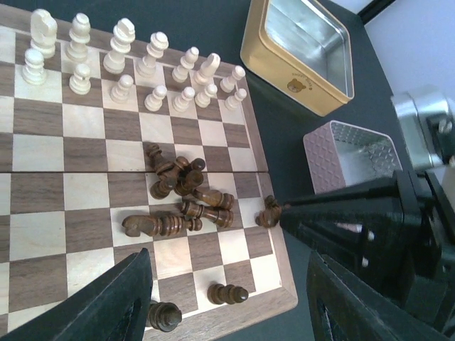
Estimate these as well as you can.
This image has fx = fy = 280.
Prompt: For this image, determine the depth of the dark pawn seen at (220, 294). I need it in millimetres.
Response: Approximately 223mm

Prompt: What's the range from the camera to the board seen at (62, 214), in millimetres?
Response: Approximately 194mm

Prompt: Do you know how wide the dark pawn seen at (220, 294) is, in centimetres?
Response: Approximately 1.3cm

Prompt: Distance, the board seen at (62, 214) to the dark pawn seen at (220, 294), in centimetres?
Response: Approximately 13.3cm

